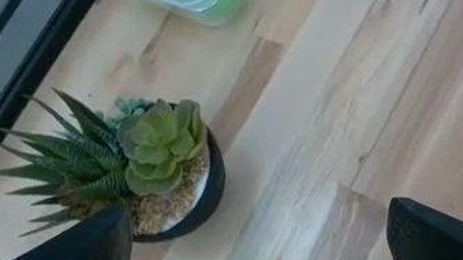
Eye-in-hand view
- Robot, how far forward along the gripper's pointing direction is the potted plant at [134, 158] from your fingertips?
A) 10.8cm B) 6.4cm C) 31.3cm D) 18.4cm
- D) 18.4cm
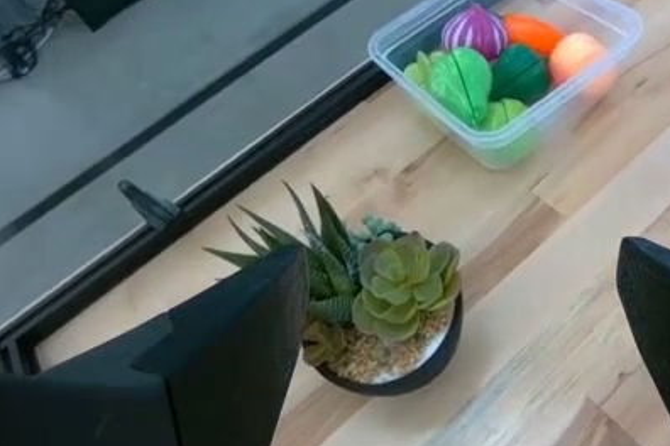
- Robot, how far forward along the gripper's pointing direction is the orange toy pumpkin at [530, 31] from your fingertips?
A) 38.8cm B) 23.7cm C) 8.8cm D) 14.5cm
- A) 38.8cm
